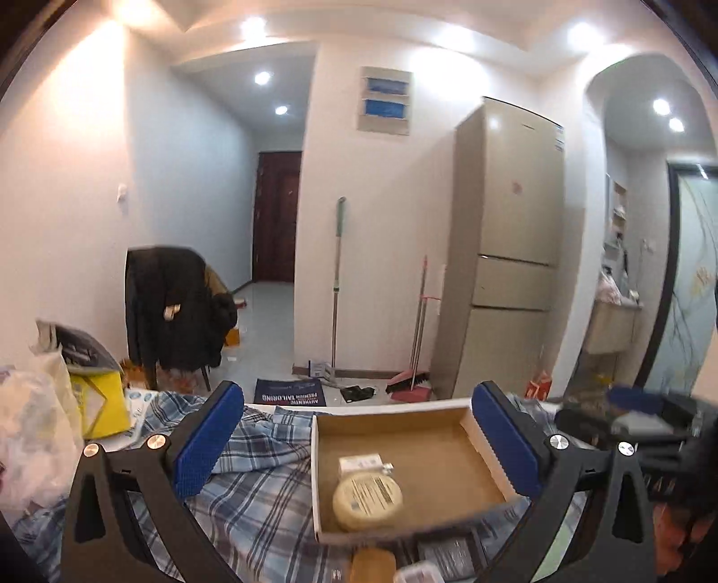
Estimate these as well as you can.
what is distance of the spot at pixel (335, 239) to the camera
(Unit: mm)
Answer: 1628 mm
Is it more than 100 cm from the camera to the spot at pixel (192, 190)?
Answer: yes
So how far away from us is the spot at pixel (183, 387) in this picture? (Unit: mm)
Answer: 1430 mm
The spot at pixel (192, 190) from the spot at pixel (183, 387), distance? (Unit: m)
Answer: 1.897 m
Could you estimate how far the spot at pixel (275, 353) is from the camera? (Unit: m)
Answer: 2.104 m
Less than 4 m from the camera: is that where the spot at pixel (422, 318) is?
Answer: yes
